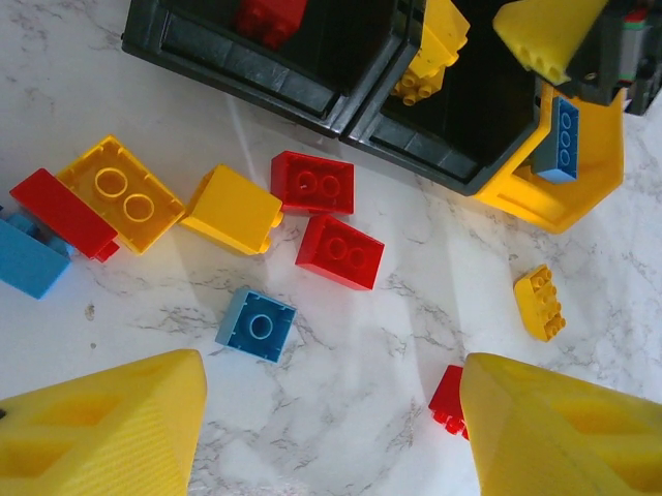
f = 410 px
distance from camera to the spot at (366, 54), in centimetres? 21.9
how far between the tabletop at pixel (403, 311) and the small square blue brick at pixel (256, 323)
I need it in centimetres. 12.3
Give me the depth of the tabletop at pixel (403, 311). I need it in centimetres. 29.6
the spot at (398, 248) or the small square blue brick at pixel (256, 323) nearer to camera small square blue brick at pixel (256, 323)
The spot at (385, 236) from the spot at (488, 321), distance, in centimetres? 13.2
Along the viewing direction, how far away is the spot at (52, 130), in centimetres? 19.0
Check whether the spot at (385, 236) lies at a greater depth than the spot at (488, 321). Return a boolean. False
Tell me the distance from the camera to the spot at (476, 26). I need it in centimetres. 32.2
